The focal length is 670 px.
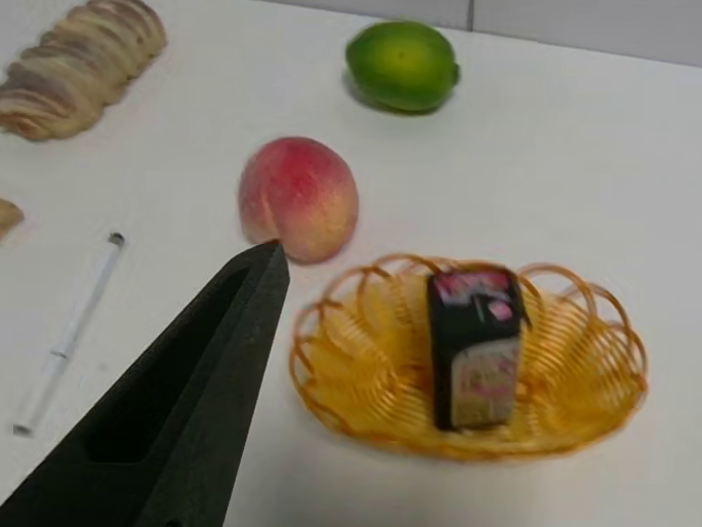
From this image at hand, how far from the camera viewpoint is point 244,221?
433 millimetres

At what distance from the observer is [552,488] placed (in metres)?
0.339

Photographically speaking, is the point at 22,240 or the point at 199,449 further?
the point at 22,240

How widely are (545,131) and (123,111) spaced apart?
328 mm

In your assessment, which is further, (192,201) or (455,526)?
(192,201)

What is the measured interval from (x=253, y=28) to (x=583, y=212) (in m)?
0.340

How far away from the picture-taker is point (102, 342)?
42.5cm

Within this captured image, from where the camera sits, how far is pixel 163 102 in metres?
0.562

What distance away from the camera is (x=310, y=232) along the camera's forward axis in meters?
0.407

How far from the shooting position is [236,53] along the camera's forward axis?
59.5 centimetres

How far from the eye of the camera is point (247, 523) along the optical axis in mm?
349

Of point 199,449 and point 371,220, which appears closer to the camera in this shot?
point 199,449

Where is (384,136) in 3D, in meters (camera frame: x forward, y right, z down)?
(0.518, 0.028, -0.097)

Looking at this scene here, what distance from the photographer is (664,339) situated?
1.267 feet

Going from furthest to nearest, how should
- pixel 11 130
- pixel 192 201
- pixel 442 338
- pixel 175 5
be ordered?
pixel 175 5
pixel 11 130
pixel 192 201
pixel 442 338

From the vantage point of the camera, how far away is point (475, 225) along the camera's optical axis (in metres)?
0.457

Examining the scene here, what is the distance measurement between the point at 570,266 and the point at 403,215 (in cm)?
12.1

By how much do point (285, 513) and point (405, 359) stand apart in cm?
10.2

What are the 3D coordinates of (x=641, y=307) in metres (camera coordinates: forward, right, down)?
(0.403, 0.186, 0.028)

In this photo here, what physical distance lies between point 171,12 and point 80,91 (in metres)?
0.155

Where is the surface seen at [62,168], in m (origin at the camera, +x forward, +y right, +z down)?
(0.523, -0.201, -0.067)

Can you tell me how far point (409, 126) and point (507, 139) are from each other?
7.7cm

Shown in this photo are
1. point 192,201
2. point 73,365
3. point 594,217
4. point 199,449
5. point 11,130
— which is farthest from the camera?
point 11,130
